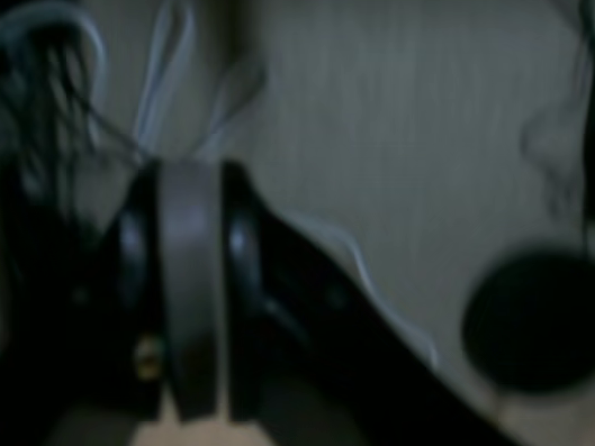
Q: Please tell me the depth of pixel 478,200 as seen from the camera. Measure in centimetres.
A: 30.8 cm
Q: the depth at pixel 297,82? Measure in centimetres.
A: 28.1 cm
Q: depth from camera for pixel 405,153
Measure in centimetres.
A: 29.6 cm
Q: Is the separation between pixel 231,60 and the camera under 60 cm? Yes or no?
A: Yes
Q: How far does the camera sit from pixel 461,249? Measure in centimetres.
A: 31.0 cm
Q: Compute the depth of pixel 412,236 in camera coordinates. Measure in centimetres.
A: 30.4 cm
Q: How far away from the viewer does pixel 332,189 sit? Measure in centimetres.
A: 29.2 cm
